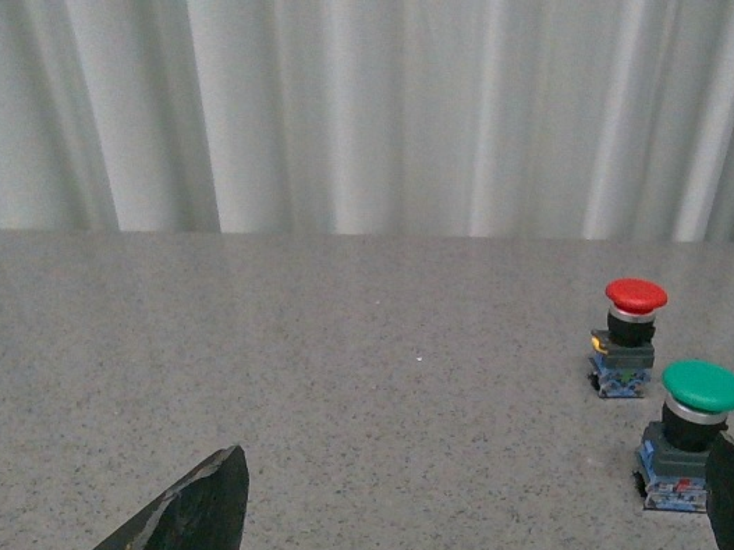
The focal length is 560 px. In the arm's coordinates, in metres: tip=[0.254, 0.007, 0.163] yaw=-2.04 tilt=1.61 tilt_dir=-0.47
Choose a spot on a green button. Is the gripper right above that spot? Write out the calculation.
Green button: at (702, 386)
Spot straight below the gripper: below the image
Error right in the image ≈ 0.128 m
Error up in the image ≈ 0.140 m
Image right, in the arm's axes = (cos(yaw), sin(yaw)) = (cos(-2.04), sin(-2.04)) = (-0.452, -0.892)
Image up, in the arm's axes = (-sin(yaw), cos(yaw)) = (0.892, -0.452)
Move = error right × image right + error up × image up = 0.128 × (-0.452, -0.892) + 0.140 × (0.892, -0.452) = (0.067, -0.177) m
Target = tip + move = (0.254, 0.007) + (0.067, -0.177) = (0.321, -0.170) m
Length of the move = √(0.067² + (-0.177)²) = 0.189 m
Lined up (within 0.02 m)? 0.189 ≥ 0.02, so no
